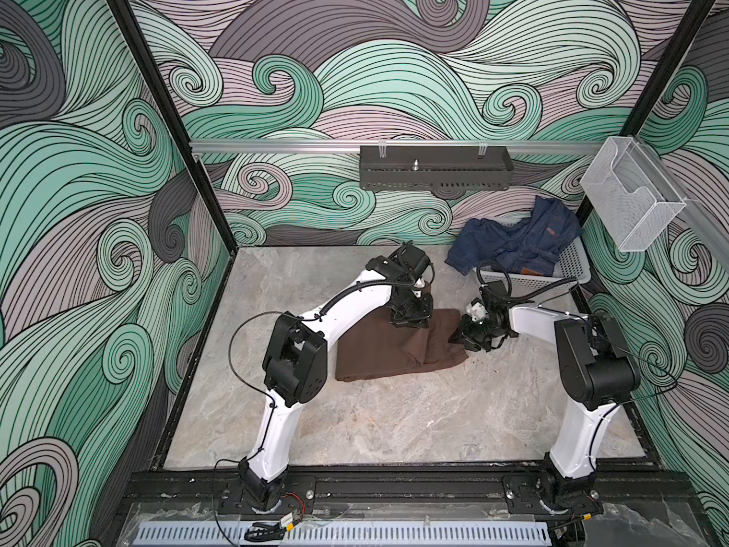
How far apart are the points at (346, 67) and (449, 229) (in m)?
0.618
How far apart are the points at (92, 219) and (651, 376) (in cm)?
132.4
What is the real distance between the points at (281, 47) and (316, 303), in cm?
68.0
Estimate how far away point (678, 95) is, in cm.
81.7
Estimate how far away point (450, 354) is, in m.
0.945
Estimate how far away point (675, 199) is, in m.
0.782
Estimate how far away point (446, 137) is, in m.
0.984
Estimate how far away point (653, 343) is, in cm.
88.6
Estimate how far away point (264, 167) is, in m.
1.050
